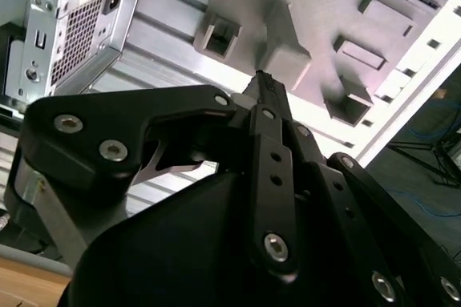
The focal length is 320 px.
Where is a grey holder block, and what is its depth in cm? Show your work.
Pixel: (353, 107)
Opposite edges: (337, 119), (361, 86)
Apparent span = sqrt((361 - 337)**2 + (119 - 86)**2) = 41 px
Physical span ~ 4.5 cm
Depth = focal length * physical span / apparent span = 320 * 4.5 / 41 = 35.1 cm
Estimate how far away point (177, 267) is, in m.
0.060
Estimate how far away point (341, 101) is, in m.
0.384
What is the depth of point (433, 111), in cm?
127.7
